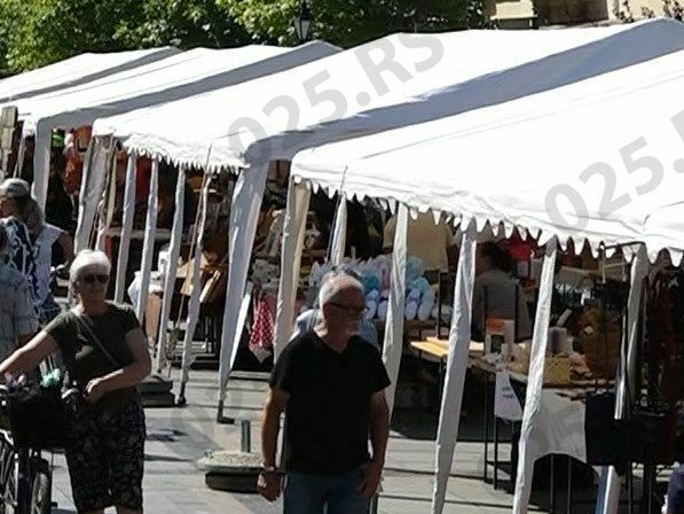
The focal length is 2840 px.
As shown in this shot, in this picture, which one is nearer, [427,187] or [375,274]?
[427,187]

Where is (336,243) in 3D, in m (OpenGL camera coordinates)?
(-0.04, 0.08, -17.12)

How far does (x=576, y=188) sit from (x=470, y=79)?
730cm

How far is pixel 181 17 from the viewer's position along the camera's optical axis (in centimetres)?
4982

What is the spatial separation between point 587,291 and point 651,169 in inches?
278

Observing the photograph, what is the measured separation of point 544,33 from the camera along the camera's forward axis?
21.1 m

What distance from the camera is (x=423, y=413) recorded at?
20984mm

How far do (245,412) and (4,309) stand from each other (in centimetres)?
610

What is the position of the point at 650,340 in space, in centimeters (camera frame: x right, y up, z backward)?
(142, -38, -1332)

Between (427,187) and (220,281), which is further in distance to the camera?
(220,281)

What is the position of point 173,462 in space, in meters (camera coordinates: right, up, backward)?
(-1.08, -1.32, -18.21)

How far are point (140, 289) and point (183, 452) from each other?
187 inches

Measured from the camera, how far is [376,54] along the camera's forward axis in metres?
21.2

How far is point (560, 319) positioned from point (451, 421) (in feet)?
13.6

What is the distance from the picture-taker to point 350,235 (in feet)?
78.8

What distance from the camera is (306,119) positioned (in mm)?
18563

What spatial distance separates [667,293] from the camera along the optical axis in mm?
13402

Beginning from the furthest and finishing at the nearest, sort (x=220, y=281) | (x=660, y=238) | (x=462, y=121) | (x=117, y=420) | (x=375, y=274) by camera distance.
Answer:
(x=220, y=281) > (x=375, y=274) > (x=462, y=121) > (x=117, y=420) > (x=660, y=238)

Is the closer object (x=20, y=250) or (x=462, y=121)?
(x=462, y=121)

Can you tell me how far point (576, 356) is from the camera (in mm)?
16210

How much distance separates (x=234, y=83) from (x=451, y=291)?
450 centimetres

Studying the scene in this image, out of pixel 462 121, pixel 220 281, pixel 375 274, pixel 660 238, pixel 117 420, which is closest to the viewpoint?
pixel 660 238

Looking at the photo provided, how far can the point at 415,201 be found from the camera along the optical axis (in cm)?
1383
